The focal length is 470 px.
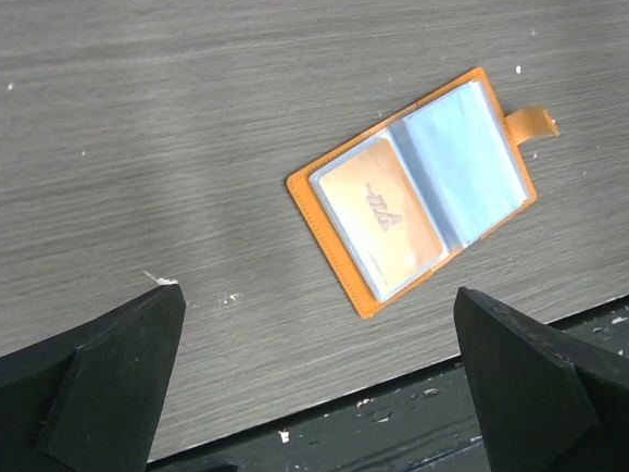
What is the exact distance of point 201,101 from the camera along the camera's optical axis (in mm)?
267

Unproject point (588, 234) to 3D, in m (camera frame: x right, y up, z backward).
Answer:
(0.214, 0.001, -0.360)

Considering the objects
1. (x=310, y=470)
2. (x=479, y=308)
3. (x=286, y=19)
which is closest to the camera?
(x=479, y=308)

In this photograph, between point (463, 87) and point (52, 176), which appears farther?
point (463, 87)

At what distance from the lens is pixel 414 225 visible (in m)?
0.303

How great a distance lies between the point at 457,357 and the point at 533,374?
0.256 metres

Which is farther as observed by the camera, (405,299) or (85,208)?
(405,299)

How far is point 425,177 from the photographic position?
0.302 metres

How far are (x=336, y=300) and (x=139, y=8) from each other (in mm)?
201

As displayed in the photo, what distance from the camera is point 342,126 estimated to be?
0.293m

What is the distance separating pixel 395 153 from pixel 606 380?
0.236m

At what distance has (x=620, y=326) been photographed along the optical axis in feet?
1.235

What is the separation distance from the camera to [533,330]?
0.101 m

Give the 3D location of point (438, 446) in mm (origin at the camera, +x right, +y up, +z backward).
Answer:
(88, -150, -330)

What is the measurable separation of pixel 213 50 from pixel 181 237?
107 mm

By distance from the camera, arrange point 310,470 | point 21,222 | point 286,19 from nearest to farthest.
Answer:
1. point 21,222
2. point 286,19
3. point 310,470

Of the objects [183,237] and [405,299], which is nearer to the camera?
[183,237]

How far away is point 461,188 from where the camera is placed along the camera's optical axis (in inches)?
12.14

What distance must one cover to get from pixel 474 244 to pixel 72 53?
27.2 cm

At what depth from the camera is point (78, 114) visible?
0.249 metres

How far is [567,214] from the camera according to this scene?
35.2 cm

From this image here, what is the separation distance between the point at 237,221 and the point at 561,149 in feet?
0.808

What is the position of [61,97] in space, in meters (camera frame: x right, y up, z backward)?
(-0.131, 0.072, -0.246)
